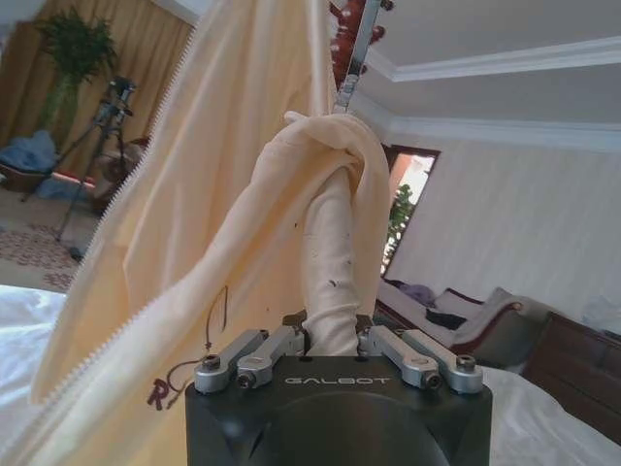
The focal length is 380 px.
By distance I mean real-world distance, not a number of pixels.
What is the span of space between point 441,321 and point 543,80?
6.848ft

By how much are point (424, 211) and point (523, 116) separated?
1458mm

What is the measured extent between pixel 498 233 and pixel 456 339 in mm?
1347

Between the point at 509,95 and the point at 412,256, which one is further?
the point at 412,256

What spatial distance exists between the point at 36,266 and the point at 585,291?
154.01 inches

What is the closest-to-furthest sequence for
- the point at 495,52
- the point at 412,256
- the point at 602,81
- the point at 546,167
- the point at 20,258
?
the point at 20,258
the point at 602,81
the point at 495,52
the point at 546,167
the point at 412,256

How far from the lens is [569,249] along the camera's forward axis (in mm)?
3222

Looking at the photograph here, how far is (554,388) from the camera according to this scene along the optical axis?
8.493ft

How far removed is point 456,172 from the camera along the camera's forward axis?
4.429 metres

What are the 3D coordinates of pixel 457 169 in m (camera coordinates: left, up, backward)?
(-1.772, 0.786, -4.429)

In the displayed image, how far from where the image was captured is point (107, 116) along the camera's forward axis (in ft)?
9.961

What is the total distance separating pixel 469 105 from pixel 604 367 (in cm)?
271.8

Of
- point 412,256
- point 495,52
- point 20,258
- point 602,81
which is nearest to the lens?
point 20,258

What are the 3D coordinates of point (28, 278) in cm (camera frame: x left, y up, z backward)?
(147.3, -22.1, -199.7)

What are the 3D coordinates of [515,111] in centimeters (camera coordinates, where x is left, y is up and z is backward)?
(-203.2, 121.7, -364.9)

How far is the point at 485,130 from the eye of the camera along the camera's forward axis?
13.937 ft

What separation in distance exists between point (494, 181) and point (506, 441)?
3.629 meters

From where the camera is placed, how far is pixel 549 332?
2.713 m

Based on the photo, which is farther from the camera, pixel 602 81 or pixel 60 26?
pixel 60 26

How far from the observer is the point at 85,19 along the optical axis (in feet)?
12.608

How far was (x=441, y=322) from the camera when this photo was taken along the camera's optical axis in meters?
3.221

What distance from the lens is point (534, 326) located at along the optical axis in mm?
2962

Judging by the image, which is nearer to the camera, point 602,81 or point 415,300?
point 602,81
